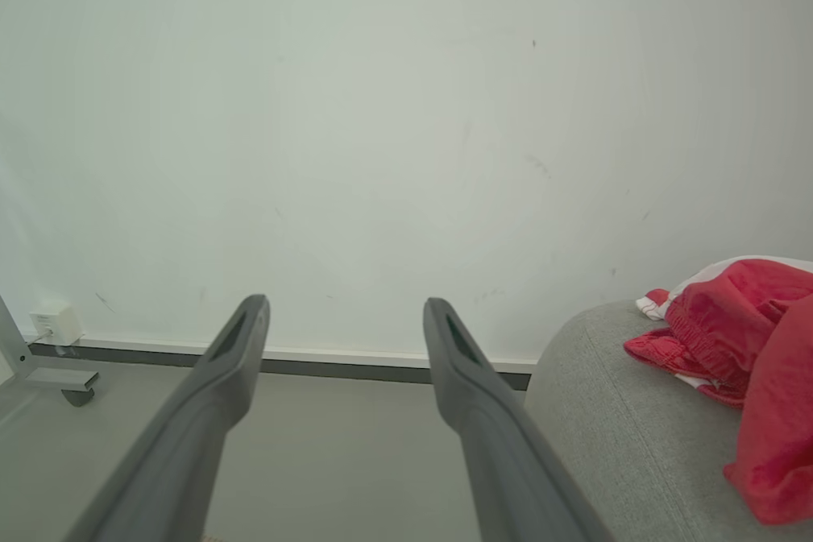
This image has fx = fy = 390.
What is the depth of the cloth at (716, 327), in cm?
26.5
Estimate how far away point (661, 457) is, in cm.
25.8
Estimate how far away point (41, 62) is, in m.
0.67
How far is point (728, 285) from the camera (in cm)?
24.6
